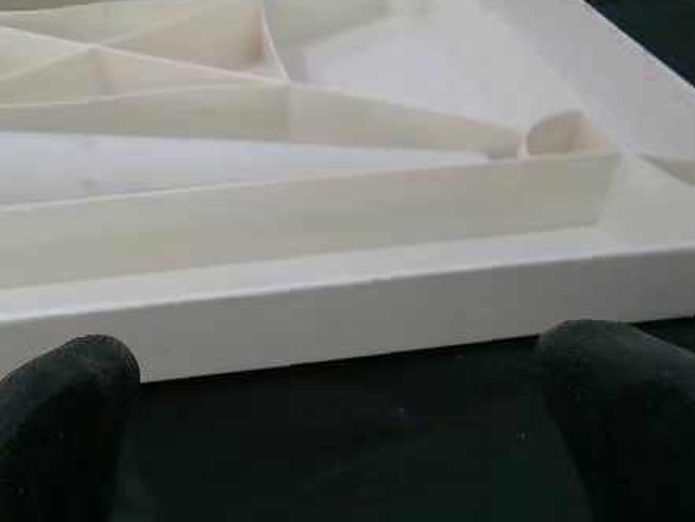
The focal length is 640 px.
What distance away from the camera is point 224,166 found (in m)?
0.218

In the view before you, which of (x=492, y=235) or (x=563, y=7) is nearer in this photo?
(x=492, y=235)

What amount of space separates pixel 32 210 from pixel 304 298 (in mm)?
85

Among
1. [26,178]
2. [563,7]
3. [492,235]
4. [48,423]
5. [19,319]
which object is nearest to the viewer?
[48,423]

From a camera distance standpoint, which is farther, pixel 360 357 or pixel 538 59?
pixel 538 59

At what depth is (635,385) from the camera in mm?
78

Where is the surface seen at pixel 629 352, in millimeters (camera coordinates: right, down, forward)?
(35, 11, 83)

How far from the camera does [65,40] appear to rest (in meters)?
0.315

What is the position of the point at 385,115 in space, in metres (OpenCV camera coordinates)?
(0.015, -0.058, 0.261)

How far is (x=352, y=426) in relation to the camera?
190 millimetres

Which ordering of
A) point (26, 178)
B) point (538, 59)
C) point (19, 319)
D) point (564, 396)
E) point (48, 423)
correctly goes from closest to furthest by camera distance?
point (48, 423) → point (564, 396) → point (19, 319) → point (26, 178) → point (538, 59)

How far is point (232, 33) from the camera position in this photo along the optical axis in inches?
13.00

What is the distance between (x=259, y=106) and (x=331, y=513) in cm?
16.4

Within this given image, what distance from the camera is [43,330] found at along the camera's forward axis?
169 mm

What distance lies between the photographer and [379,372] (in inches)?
8.13

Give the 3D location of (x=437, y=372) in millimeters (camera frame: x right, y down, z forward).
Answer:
(29, 36, 209)

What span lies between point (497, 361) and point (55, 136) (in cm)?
16.5

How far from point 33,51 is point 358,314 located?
203 mm

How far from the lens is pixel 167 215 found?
201mm

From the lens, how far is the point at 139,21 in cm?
32.7

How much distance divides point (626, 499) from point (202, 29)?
0.299 m

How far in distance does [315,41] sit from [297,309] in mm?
238

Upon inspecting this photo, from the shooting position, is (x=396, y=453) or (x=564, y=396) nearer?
(x=564, y=396)
